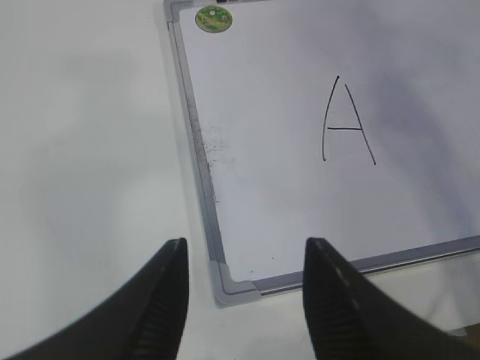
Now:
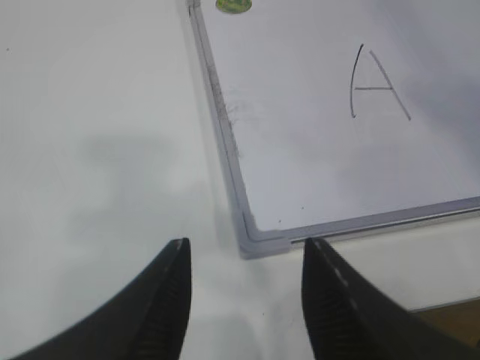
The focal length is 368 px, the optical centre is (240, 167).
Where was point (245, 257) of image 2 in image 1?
[220, 307]
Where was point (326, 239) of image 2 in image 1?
[293, 289]
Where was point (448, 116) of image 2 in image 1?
[410, 161]
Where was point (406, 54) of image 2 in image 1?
[378, 90]
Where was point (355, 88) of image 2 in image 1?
[327, 127]
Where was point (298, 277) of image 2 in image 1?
[267, 326]
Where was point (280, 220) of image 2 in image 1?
[252, 270]
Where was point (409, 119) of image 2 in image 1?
[375, 164]
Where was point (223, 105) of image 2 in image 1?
[201, 144]
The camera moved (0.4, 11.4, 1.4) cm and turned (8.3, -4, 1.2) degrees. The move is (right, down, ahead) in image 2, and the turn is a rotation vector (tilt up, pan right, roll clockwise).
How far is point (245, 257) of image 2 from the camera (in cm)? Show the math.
Match in image 1: (220, 307)
Lens distortion: small
With the camera's turn undone = (220, 307) rotated by (-8.3, 4, -1.2) degrees = (249, 372)
Parallax in y = 372 - 257 = 115 px
Pixels from centre = 372 - 167 = 205 px
Depth = (focal length * move down - pixels from centre * move ahead) / parallax = (368 * 11.4 - 205 * 1.4) / 115 = (4195.2 - 287) / 115 = 3908.2 / 115 = 34.0 cm
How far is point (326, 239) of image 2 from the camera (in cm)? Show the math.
Match in image 1: (293, 289)
Lens distortion: small
With the camera's turn undone = (293, 289) rotated by (-8.3, 4, -1.2) degrees = (327, 352)
Parallax in y = 352 - 239 = 113 px
Pixels from centre = 352 - 167 = 185 px
Depth = (focal length * move down - pixels from centre * move ahead) / parallax = (368 * 11.4 - 185 * 1.4) / 113 = (4195.2 - 259) / 113 = 3936.2 / 113 = 34.8 cm
